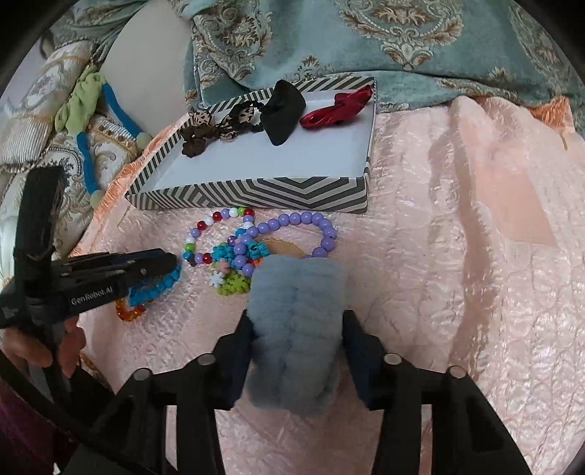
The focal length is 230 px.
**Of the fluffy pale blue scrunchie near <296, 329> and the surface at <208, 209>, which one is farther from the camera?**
the surface at <208, 209>

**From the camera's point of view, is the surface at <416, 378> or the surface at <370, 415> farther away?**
the surface at <370, 415>

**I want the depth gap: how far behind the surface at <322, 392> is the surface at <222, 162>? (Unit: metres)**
0.170 m

